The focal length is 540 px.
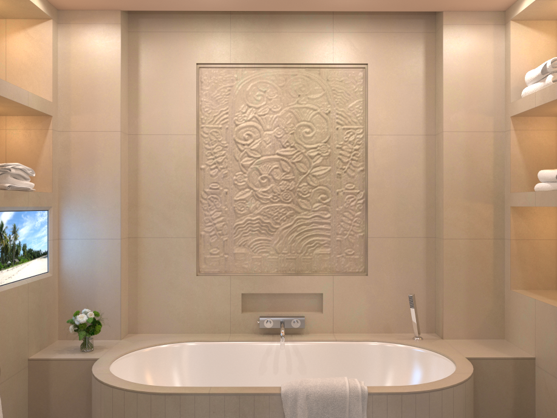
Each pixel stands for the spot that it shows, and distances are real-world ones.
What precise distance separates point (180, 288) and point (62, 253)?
2.39 feet

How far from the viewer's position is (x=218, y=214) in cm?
339

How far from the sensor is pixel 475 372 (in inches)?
112

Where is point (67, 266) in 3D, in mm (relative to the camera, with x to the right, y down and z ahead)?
(-1255, 341, 3212)

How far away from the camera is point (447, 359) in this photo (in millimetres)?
2840

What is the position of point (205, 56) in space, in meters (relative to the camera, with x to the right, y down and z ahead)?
(-0.46, -0.95, 3.35)

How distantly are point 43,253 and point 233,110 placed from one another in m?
1.40

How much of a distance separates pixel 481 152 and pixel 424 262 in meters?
0.75

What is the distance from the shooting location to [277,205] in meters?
3.38

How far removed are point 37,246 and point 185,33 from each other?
5.07 feet

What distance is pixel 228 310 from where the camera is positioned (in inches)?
132

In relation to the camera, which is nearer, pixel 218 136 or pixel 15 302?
pixel 15 302

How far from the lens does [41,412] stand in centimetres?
283

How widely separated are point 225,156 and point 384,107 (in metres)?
1.04

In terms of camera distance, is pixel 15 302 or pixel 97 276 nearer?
pixel 15 302

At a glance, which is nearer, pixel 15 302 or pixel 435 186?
pixel 15 302

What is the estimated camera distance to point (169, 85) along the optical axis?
132 inches

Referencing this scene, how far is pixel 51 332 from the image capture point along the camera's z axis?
10.2 feet

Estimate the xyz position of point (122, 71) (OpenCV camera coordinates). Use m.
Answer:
(-0.94, -0.82, 3.23)

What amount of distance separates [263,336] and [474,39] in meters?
2.19

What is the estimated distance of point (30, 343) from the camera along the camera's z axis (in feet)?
9.38
